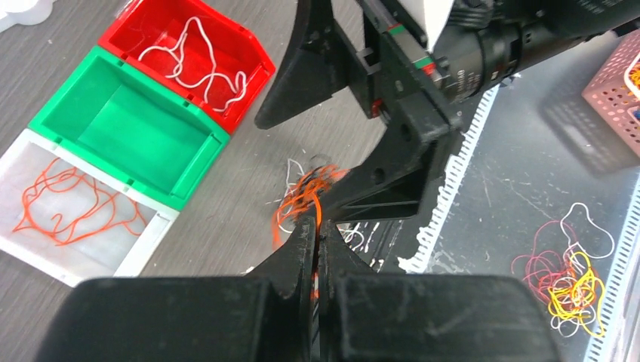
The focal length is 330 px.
Q1. In this photo, which way must the red plastic bin near (149, 23) travel vertically to reach the green plastic bin near (114, 117): up or down?
A1. down

Q2. Is the green plastic bin near (114, 117) narrow enough for gripper fingers that max out at 20 cm? (Y/N)
A2. Y

